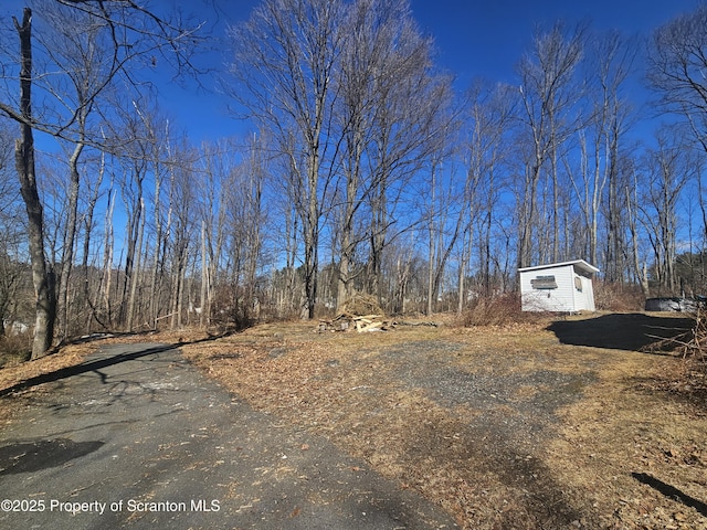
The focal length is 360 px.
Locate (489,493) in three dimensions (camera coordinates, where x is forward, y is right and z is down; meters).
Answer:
(2.88, 1.10, 1.84)

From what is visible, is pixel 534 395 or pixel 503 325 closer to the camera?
pixel 534 395

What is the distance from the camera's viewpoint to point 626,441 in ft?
11.7

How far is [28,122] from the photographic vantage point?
4441 mm

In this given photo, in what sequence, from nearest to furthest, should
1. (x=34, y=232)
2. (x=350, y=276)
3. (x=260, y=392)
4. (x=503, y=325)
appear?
(x=260, y=392) → (x=34, y=232) → (x=503, y=325) → (x=350, y=276)

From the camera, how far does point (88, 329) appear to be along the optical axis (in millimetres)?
17016

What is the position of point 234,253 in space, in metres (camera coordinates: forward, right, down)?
(27.25, -9.07, -0.89)

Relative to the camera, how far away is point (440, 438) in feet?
12.8

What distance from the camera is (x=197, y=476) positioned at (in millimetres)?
3203

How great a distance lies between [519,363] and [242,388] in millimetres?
5141

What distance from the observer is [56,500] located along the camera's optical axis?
2.83m

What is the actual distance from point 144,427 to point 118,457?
33.0 inches

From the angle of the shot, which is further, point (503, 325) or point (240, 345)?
point (503, 325)

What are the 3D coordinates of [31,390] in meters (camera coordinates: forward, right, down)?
(5.82, -5.26, 2.05)

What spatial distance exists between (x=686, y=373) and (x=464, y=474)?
12.9 ft

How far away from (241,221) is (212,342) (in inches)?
670

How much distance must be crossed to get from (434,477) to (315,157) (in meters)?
14.6

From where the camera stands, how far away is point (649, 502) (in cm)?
262

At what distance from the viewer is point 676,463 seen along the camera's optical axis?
3113 millimetres

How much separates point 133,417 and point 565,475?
16.5 ft

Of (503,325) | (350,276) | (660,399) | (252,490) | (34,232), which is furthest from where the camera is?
(350,276)

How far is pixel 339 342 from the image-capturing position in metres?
10.0

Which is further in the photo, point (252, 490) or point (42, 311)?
point (42, 311)
